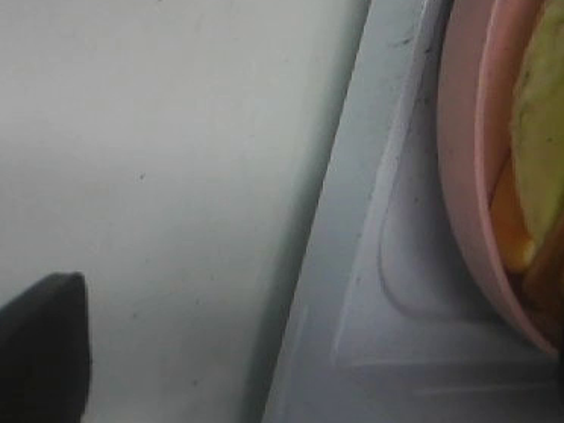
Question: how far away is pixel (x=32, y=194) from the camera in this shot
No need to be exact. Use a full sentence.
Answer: Along the camera's viewing axis, pixel (x=32, y=194) is 0.24 m out.

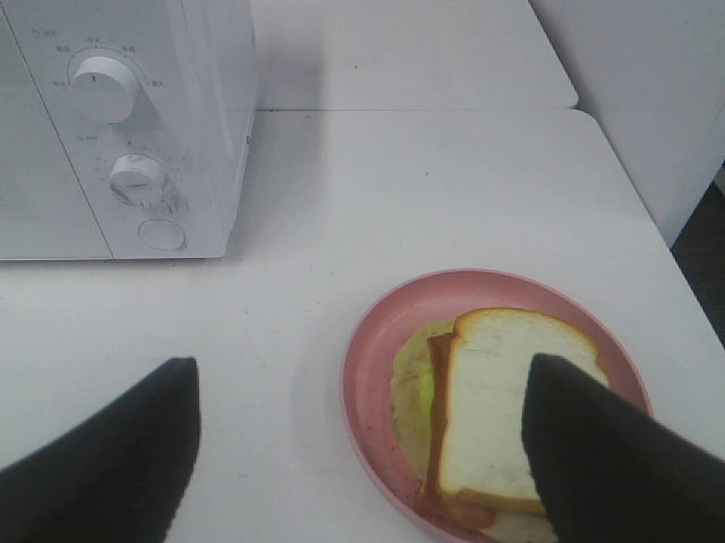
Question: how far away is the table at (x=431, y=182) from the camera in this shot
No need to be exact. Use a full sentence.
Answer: Along the camera's viewing axis, the table at (x=431, y=182) is 0.58 m out.

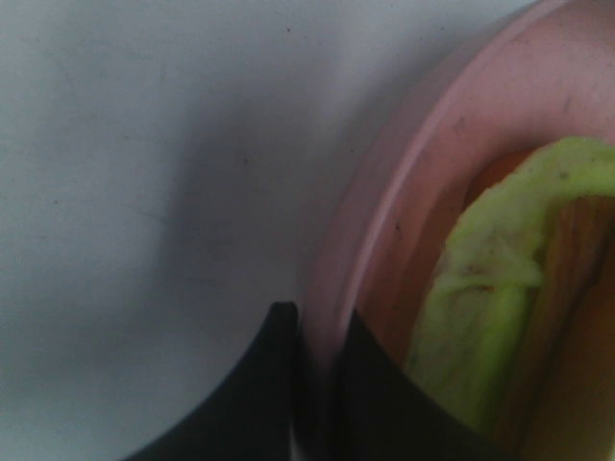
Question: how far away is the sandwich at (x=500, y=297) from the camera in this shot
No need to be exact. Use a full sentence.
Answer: Along the camera's viewing axis, the sandwich at (x=500, y=297) is 0.12 m out.

